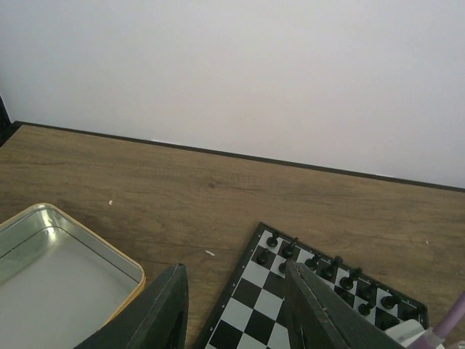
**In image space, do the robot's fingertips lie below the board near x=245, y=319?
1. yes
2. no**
2

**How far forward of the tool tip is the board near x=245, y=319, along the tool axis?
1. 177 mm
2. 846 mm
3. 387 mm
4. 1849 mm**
1

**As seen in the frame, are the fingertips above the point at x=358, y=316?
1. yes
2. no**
1

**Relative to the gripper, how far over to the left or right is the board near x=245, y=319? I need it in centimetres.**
1.2 cm to the right

